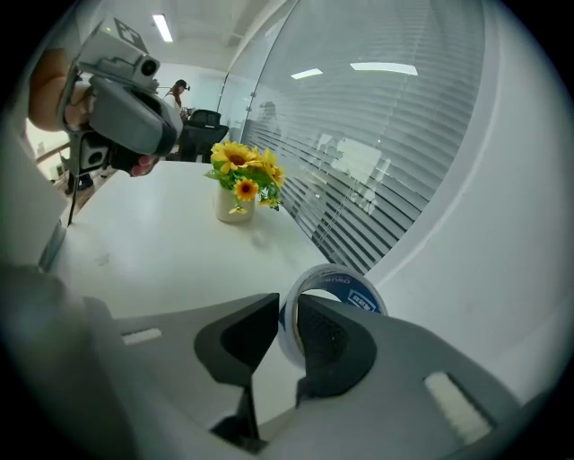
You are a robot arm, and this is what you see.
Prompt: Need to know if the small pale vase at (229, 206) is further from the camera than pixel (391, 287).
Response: yep

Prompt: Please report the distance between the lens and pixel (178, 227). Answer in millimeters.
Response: 229 millimeters

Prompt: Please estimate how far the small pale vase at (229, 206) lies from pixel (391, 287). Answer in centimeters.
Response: 35.4 centimeters

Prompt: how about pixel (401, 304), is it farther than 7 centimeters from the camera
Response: yep

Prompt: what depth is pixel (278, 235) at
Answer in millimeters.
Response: 334 millimeters

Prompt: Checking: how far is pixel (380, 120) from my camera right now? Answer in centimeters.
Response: 20.9 centimeters

